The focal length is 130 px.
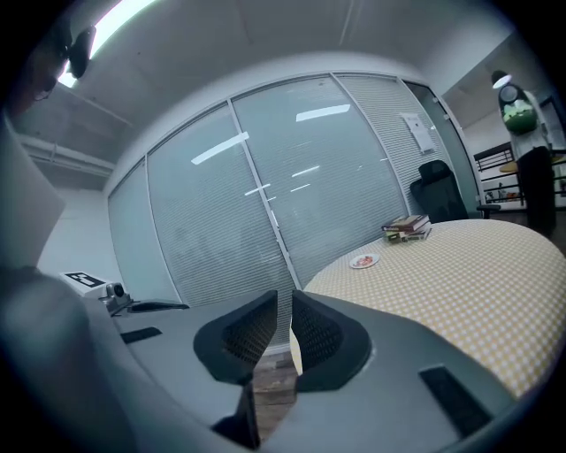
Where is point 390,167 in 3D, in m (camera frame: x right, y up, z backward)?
(0.907, 0.497, -0.903)

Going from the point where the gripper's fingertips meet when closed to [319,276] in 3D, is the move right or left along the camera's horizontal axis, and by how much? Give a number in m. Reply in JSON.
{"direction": "right", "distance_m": 0.200}

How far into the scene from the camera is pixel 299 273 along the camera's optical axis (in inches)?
37.68

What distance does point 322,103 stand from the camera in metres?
0.920

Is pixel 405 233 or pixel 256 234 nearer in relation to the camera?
pixel 405 233

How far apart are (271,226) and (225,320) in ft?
2.978

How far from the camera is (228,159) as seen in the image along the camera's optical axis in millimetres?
962

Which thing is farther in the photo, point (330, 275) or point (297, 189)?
point (297, 189)

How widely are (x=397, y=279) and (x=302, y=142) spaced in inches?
40.96

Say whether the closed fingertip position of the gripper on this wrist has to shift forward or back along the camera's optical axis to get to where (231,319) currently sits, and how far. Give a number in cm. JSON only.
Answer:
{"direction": "back", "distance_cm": 5.2}

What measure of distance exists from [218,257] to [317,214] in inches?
32.27

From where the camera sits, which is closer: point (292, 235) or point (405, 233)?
point (405, 233)

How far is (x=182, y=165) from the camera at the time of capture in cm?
97.9

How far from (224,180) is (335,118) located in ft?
3.514

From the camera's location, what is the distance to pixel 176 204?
0.983 metres

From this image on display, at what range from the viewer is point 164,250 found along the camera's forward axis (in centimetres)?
99.3

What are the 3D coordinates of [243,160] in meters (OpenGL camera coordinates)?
(-0.310, 0.511, -0.957)

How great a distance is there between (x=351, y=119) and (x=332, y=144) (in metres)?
0.364

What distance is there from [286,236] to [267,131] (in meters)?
0.857

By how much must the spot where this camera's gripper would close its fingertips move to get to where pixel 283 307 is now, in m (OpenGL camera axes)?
(0.006, -0.592, -0.858)

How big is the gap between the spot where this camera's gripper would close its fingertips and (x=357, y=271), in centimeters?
58.7

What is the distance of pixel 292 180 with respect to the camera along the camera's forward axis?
3.112ft

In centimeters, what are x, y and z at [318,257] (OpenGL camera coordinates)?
(26.0, -23.4, -95.2)

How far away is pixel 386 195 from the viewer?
916mm

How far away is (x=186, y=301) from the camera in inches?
39.03
